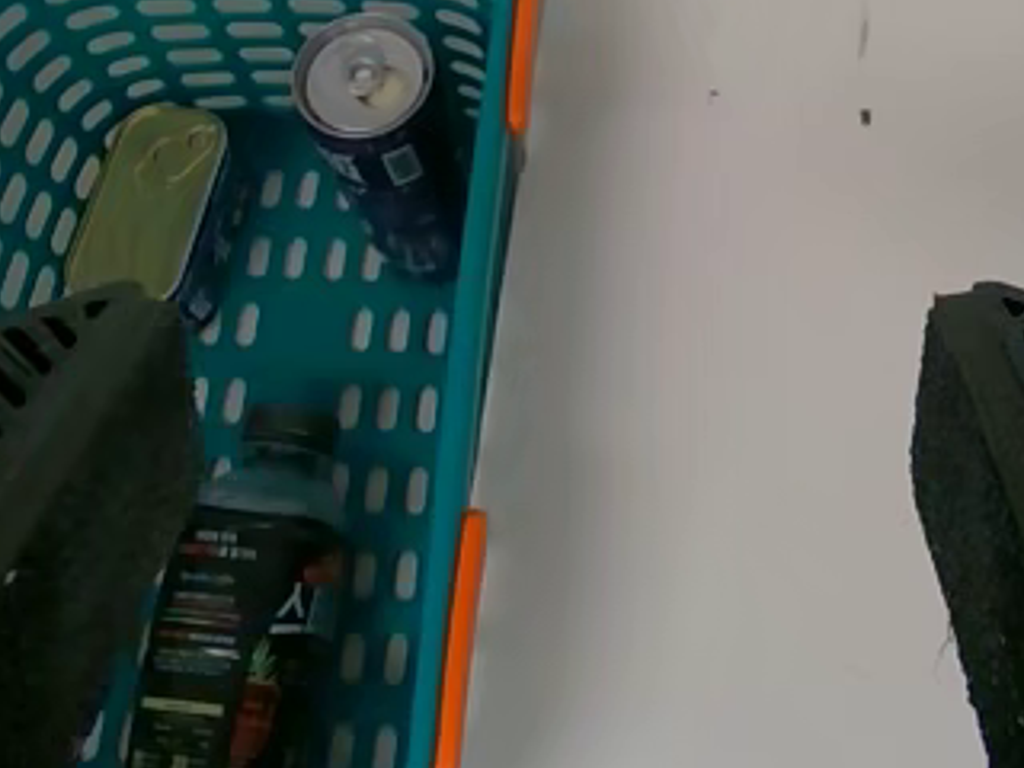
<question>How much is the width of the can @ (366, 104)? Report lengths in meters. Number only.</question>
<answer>0.046</answer>
